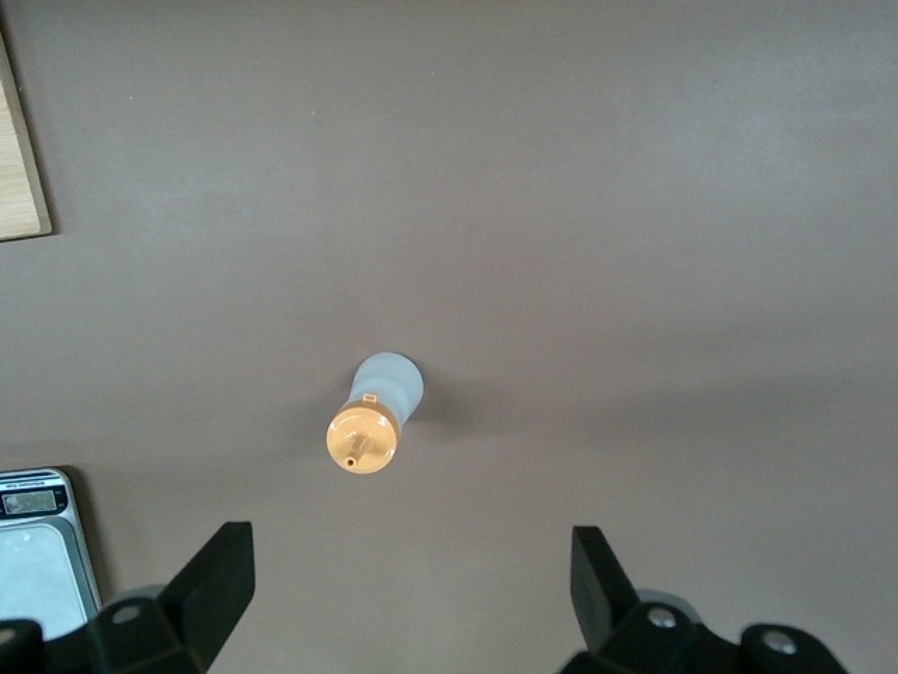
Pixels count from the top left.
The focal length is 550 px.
Quick one: is the sauce at x=376, y=412 leftward of the tool tip? Answer: Yes
How far is the sauce at x=376, y=412 from where the picture was taken? In inches, please. Tell me briefly. Answer: It's 15.9 inches away.
